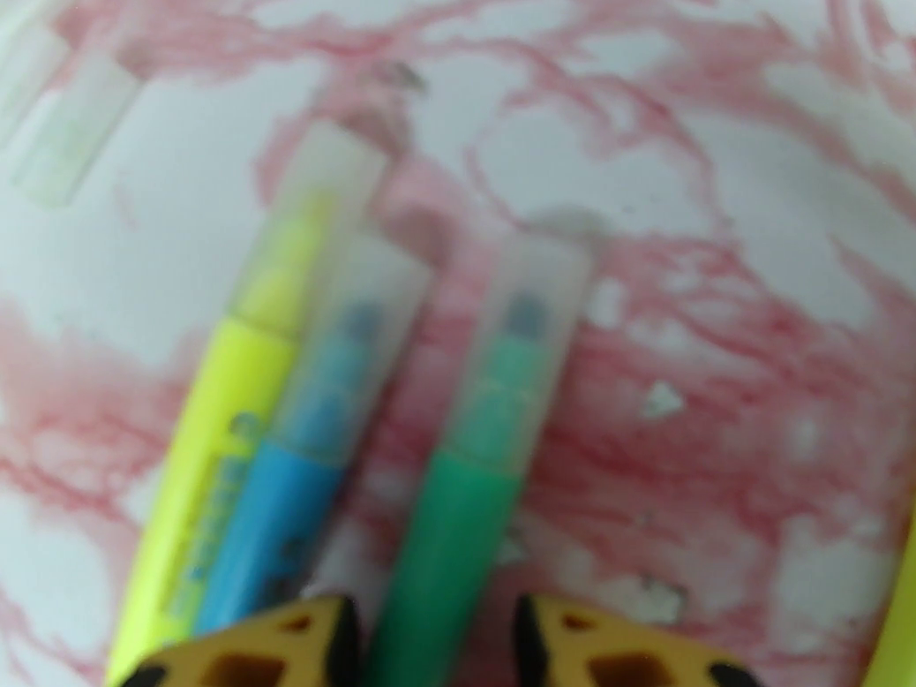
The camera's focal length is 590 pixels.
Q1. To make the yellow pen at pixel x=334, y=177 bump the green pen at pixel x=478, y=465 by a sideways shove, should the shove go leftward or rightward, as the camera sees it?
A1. rightward

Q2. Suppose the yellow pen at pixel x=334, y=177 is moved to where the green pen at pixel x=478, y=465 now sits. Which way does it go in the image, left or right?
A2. right

